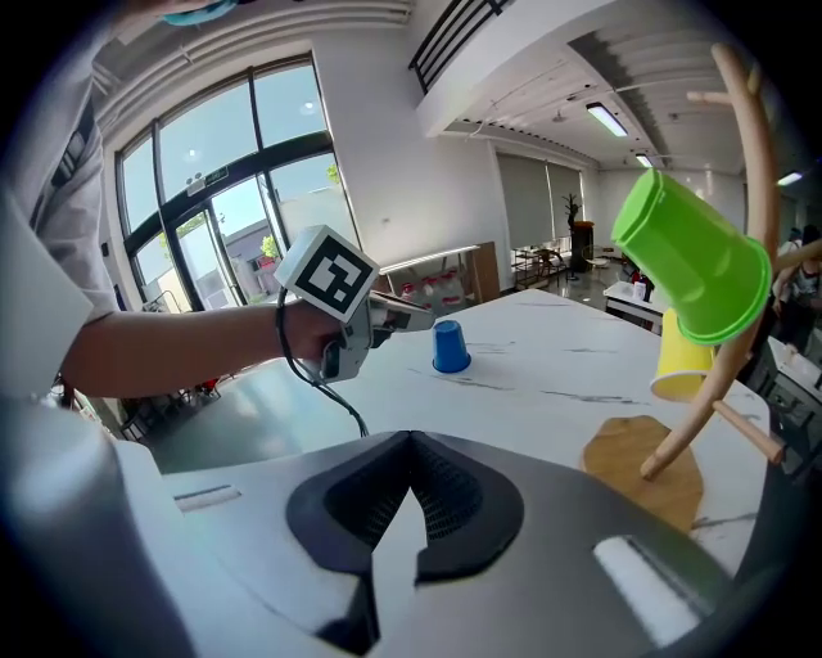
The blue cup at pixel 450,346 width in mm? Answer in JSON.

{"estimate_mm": 56}

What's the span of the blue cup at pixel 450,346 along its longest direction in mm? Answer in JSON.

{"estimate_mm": 94}

